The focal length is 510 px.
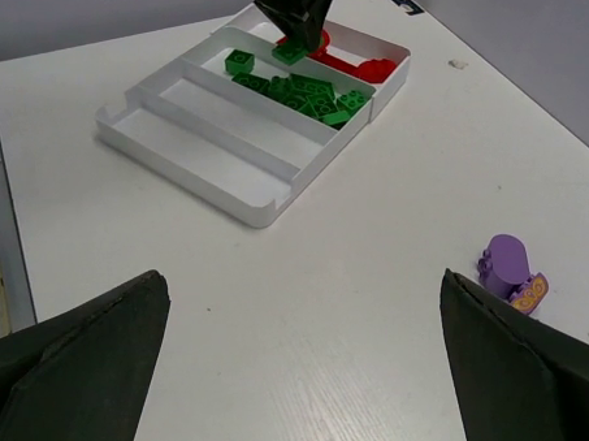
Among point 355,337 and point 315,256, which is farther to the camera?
point 315,256

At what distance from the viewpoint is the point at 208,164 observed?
0.63 meters

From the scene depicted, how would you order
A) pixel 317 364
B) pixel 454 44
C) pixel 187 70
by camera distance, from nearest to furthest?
1. pixel 317 364
2. pixel 187 70
3. pixel 454 44

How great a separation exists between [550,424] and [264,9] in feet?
1.94

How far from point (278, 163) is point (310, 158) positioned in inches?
2.00

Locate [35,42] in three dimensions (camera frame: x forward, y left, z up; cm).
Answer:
(79.7, 39.3, 27.1)

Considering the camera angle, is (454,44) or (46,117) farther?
(454,44)

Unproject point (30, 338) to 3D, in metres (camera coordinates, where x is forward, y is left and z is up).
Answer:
(0.097, 0.049, -0.022)

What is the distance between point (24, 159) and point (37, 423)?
625 mm

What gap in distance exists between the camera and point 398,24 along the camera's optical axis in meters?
0.86

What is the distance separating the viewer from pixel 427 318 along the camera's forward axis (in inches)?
19.77

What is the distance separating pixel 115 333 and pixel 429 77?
0.73 meters

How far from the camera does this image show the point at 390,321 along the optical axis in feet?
1.64

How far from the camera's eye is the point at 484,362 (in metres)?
0.11

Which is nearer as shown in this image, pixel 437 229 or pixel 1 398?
pixel 1 398

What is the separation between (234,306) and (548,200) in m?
0.40

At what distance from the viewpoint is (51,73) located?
29.31 inches

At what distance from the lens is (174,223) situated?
1.880ft

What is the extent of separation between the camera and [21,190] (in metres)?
0.60

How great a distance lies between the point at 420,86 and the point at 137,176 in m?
0.42

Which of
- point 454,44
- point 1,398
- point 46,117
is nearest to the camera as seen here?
point 1,398

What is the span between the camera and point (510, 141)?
2.221 ft

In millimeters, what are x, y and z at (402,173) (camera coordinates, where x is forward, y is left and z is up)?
(631, -135, 58)
